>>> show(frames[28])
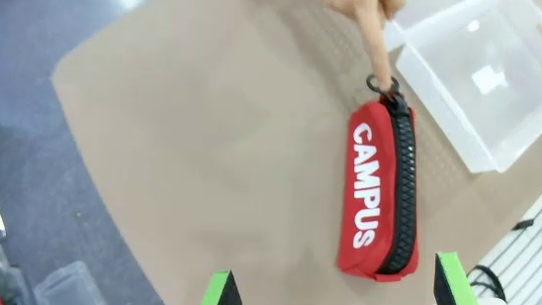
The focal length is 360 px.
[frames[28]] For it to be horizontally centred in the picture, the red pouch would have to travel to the left.
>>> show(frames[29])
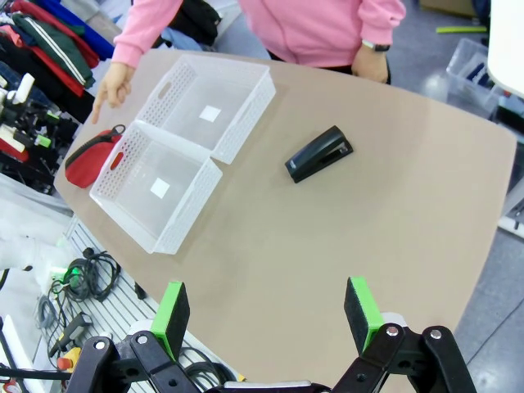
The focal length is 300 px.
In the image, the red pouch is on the left.
